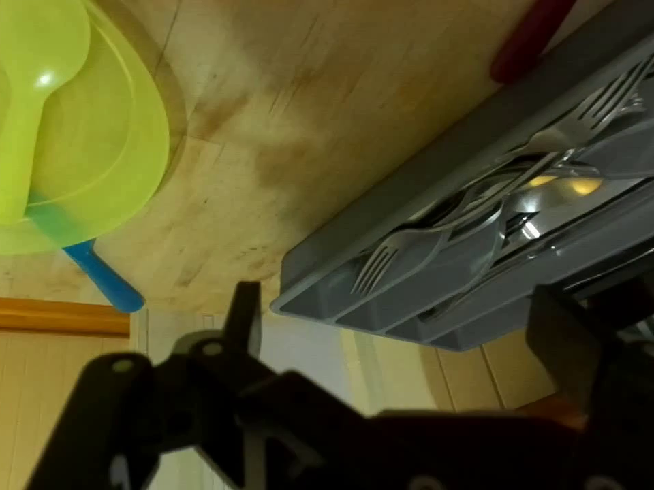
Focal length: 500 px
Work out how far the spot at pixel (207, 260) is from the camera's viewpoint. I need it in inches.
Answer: 14.8 inches.
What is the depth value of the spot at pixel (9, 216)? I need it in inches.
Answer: 10.7 inches.
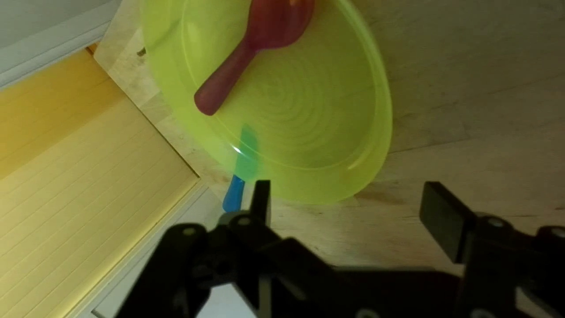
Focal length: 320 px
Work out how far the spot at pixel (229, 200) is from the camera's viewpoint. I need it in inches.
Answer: 15.0 inches.
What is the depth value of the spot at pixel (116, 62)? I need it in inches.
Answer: 12.6 inches.
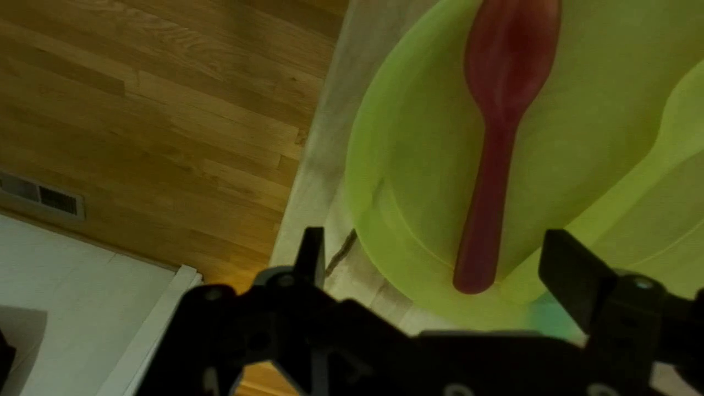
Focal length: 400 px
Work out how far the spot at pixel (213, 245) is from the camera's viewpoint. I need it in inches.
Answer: 61.6 inches.
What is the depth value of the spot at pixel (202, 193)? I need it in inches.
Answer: 55.7 inches.
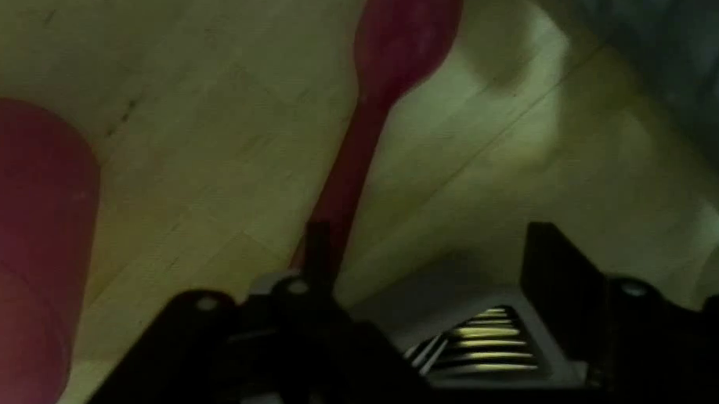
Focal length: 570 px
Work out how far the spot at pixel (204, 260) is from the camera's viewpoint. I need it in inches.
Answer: 9.1 inches.
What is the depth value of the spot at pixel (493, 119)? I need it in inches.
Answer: 8.5 inches.
